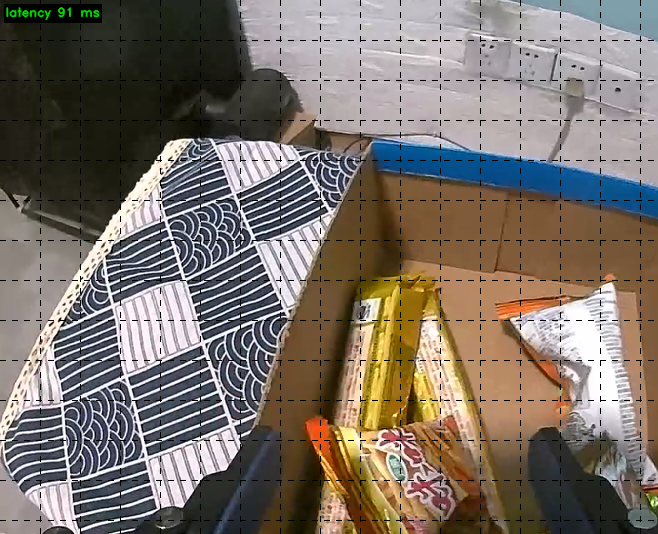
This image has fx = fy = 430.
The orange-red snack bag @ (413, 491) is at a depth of 15.1 centimeters.
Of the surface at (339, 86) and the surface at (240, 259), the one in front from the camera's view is the surface at (240, 259).
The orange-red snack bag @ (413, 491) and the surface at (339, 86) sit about 89.9 centimeters from each other.
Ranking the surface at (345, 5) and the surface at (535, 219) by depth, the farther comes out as the surface at (345, 5).
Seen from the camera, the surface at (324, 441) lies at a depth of 16.6 centimeters.
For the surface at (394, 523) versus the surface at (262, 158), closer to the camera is the surface at (394, 523).
